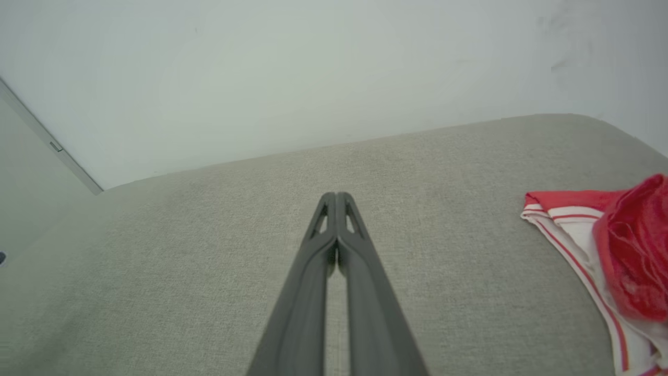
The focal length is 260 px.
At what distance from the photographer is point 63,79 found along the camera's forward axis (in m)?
0.660

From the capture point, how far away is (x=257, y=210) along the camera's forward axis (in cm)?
36.0

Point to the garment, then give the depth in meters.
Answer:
[616, 250], 0.169 meters

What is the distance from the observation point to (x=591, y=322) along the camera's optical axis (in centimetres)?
17.4

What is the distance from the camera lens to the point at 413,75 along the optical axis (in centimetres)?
56.5

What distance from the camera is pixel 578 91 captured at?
543 millimetres

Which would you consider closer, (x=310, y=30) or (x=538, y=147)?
(x=538, y=147)

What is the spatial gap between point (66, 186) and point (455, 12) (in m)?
1.219

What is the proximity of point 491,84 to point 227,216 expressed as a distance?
603 mm

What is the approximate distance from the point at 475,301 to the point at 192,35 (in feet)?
2.317

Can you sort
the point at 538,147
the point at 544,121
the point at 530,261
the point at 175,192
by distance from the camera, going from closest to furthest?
the point at 530,261 → the point at 538,147 → the point at 544,121 → the point at 175,192

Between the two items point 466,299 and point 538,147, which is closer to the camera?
point 466,299

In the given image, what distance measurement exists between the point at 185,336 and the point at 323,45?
1.827 feet

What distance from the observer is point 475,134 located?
1.334ft

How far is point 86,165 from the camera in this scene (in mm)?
851

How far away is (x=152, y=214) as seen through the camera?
1.410 ft

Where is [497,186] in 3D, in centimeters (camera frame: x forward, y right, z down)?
(29.4, 19.1, 0.1)

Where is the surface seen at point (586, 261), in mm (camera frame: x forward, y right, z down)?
(203, 212, 64)
